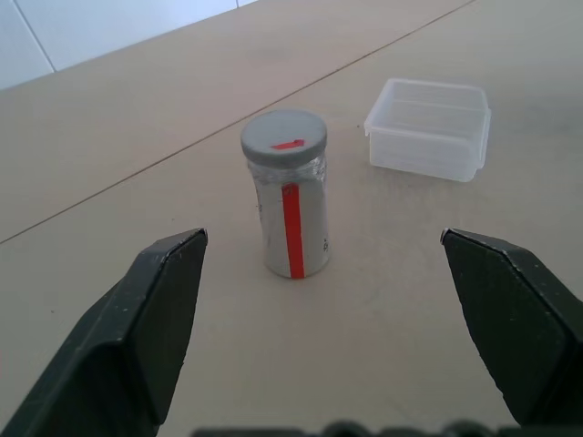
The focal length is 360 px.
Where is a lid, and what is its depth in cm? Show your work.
Position in the image: (282, 138)
Edges: (241, 138), (325, 138)
Apparent size = 325 - 241 = 84 px
True size ≈ 4.6 cm
Distance from the camera = focal length × true size / apparent size = 360 × 4.6 / 84 = 19.7 cm
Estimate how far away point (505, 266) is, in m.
0.074
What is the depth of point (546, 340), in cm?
6.3
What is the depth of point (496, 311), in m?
0.077
